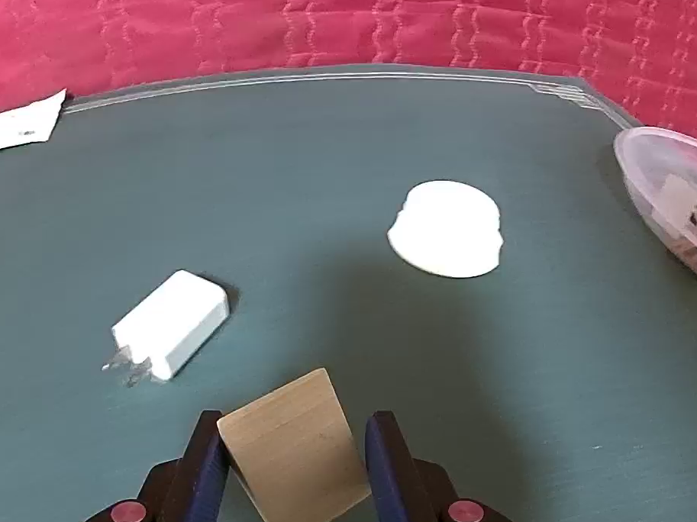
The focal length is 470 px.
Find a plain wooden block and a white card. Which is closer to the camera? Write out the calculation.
Plain wooden block: pixel (292, 448), depth: about 10.7 cm
White card: pixel (29, 124), depth: about 39.9 cm
Compare the depths: 10.7 < 39.9
Answer: plain wooden block
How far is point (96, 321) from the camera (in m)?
0.219
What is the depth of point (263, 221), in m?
0.272
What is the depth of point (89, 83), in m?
0.448
